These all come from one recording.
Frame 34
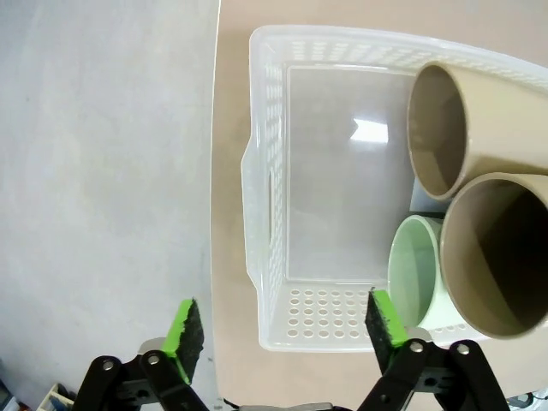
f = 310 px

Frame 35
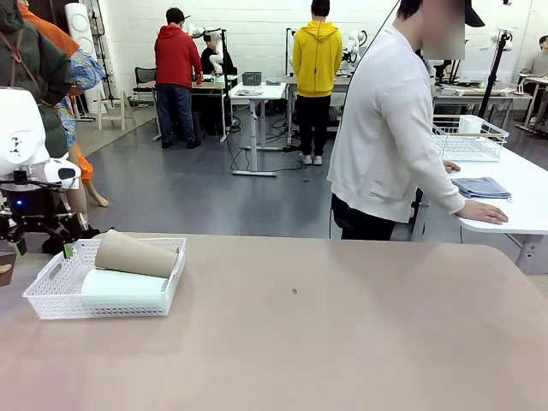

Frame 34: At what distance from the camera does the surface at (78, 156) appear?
Roughly 1039 millimetres
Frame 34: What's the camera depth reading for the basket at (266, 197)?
Roughly 188 millimetres
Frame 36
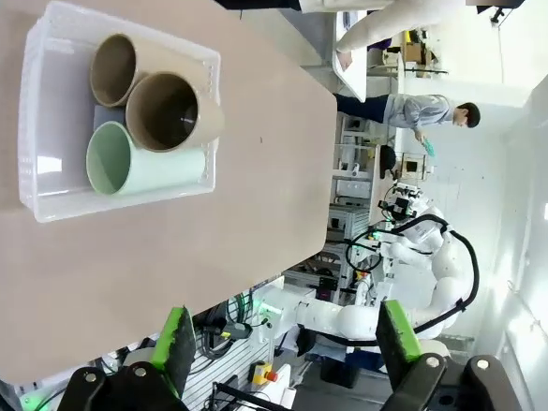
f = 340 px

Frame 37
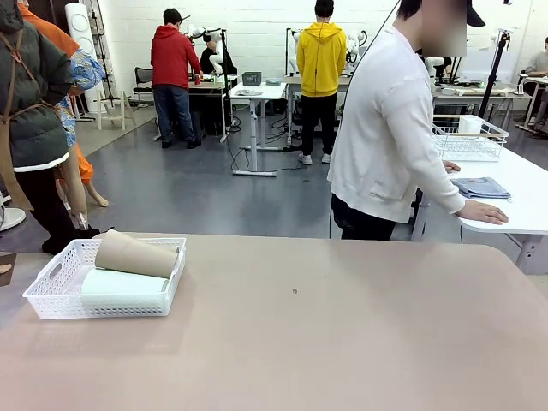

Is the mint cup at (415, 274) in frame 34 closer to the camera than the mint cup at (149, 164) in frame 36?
Yes
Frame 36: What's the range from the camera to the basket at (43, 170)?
Roughly 324 millimetres
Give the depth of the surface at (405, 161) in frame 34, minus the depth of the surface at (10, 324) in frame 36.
-62 millimetres
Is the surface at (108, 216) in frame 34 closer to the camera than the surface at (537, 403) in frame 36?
Yes
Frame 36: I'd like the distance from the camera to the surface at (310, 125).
Roughly 1020 millimetres
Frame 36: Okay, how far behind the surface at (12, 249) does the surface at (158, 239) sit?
Roughly 218 millimetres
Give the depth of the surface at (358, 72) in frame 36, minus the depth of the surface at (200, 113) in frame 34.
566 millimetres
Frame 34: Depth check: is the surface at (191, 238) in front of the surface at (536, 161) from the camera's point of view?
No
